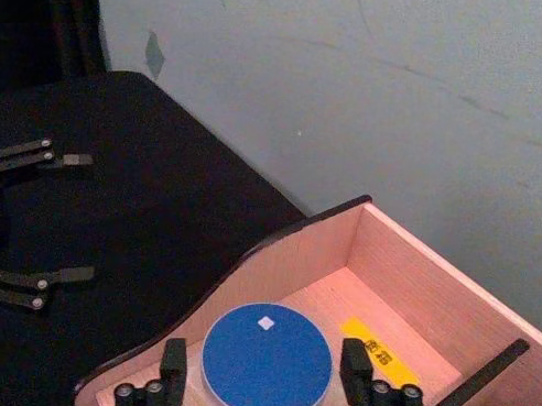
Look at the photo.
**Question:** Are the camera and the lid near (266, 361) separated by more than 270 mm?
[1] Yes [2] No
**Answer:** 2

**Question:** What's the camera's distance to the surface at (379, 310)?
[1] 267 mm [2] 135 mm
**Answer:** 1

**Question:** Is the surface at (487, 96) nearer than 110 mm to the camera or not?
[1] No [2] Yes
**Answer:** 1

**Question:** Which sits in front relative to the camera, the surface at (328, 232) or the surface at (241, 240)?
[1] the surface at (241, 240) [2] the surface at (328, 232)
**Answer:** 2

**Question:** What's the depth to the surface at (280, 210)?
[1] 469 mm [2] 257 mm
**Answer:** 1

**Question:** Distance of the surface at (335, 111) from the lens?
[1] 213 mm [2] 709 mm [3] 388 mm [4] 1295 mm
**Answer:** 3

